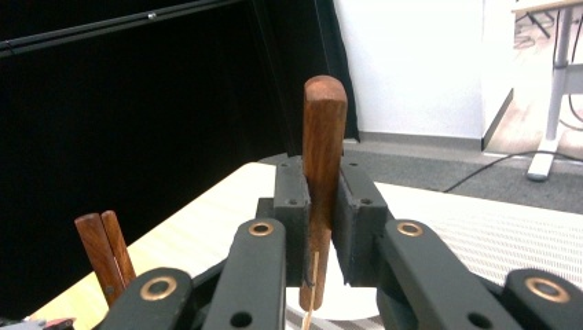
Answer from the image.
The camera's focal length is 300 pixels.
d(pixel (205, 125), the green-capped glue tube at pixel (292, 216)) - Can't see any green-capped glue tube
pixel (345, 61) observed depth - 1.8 meters
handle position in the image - (325, 124)
